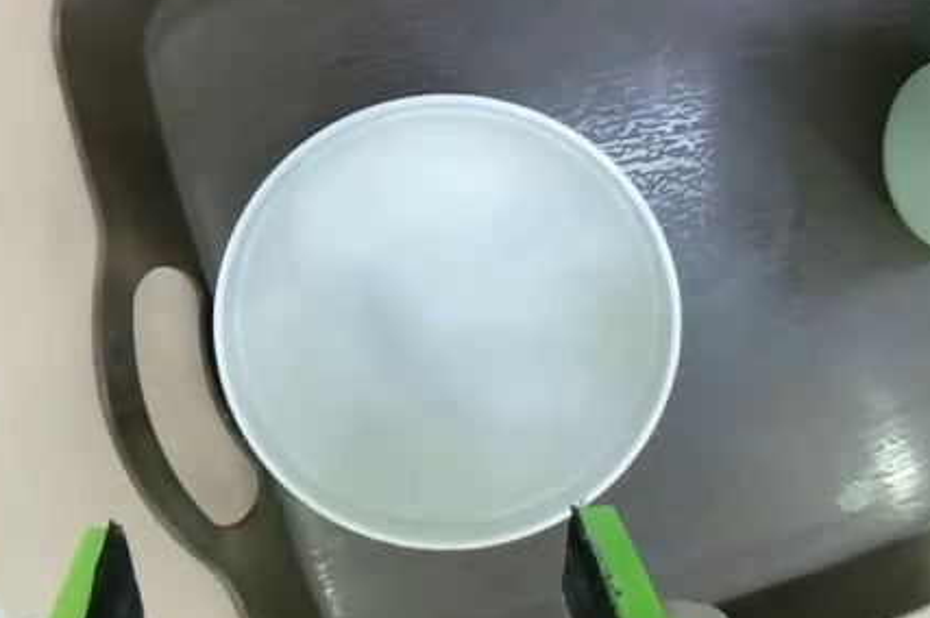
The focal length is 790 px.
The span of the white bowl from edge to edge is 11.6 centimetres.
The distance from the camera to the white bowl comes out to 22.2 centimetres.
